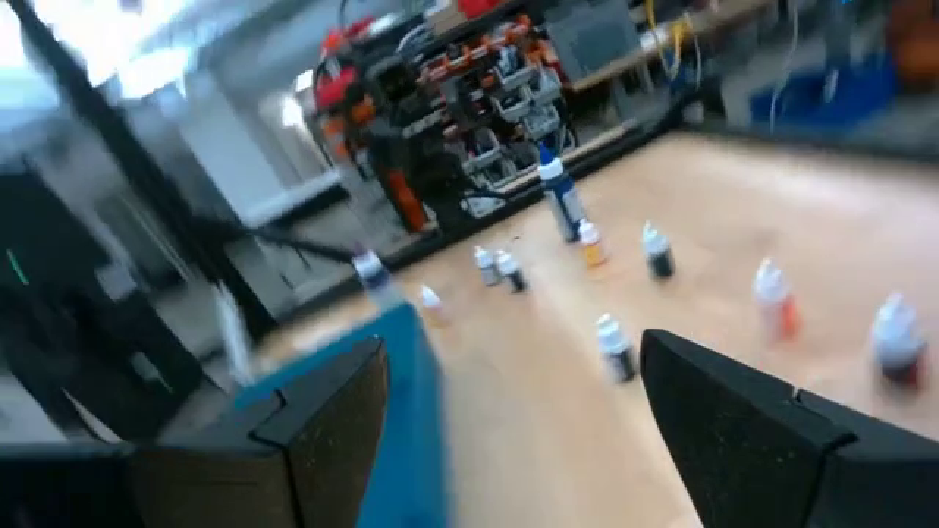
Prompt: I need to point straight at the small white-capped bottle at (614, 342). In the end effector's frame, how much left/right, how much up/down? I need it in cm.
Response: The sideways and vertical offset from the gripper's axis to the small white-capped bottle at (614, 342) is 8.2 centimeters right and 10.2 centimeters down.

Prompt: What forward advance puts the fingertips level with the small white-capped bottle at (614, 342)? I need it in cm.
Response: The remaining forward travel before the fingers are even with the small white-capped bottle at (614, 342) is 18.3 centimeters.

